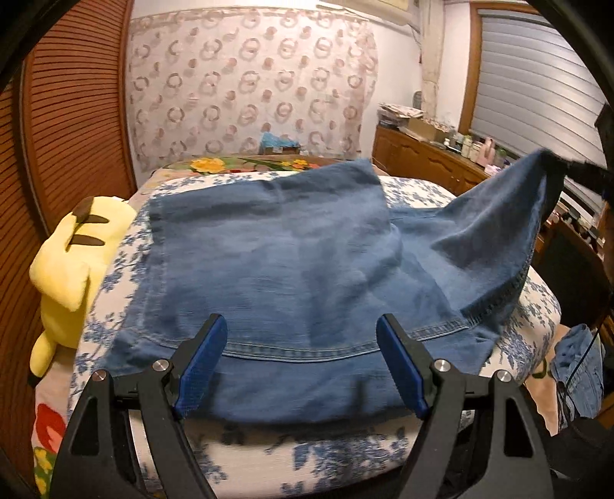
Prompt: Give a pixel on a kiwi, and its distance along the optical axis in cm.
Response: I don't see the kiwi anywhere in the frame.

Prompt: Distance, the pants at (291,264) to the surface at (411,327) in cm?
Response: Measured point to point, the pants at (291,264) and the surface at (411,327) are 11.2 centimetres apart.

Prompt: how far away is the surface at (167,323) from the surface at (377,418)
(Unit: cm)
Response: Taking depth into account, the surface at (377,418) and the surface at (167,323) are 15.5 centimetres apart.

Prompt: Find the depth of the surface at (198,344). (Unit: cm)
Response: Judging by eye, the surface at (198,344) is 8.4 centimetres from the camera.

